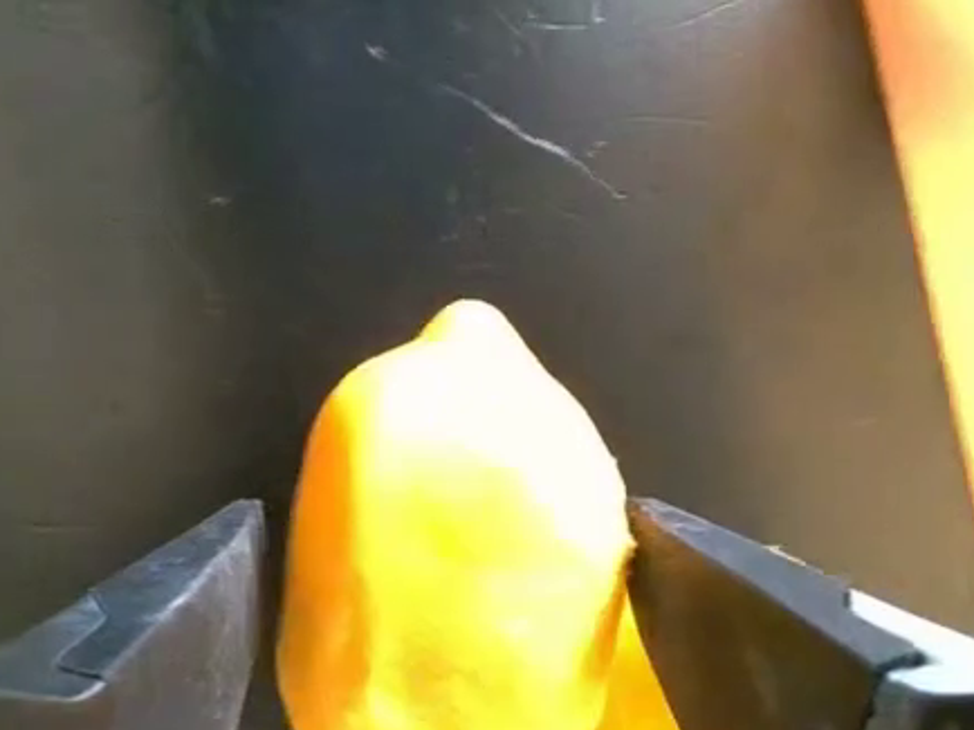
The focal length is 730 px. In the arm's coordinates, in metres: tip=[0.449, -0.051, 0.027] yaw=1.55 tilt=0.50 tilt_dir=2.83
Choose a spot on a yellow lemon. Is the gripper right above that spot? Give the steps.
Yellow lemon: pixel (454, 564)
Where the gripper would land: (457, 532)
Offset right in the picture ~ -0.005 m
Offset up in the picture ~ -0.003 m
Picture right, in the arm's axes = (cos(yaw), sin(yaw)) = (cos(1.55), sin(1.55)) = (0.021, 1.000)
Picture up, in the arm's axes = (-sin(yaw), cos(yaw)) = (-1.000, 0.021)
Move = offset right * picture right + offset up * picture up = -0.005 * (0.021, 1.000) + (-0.003) * (-1.000, 0.021) = (0.003, -0.005) m
Target = tip + move = (0.449, -0.051) + (0.003, -0.005) = (0.452, -0.056) m
Distance to move = sqrt(0.003**2 + (-0.005)**2) = 0.006 m
Lined up (within 0.02 m)? 0.006 < 0.02, so yes
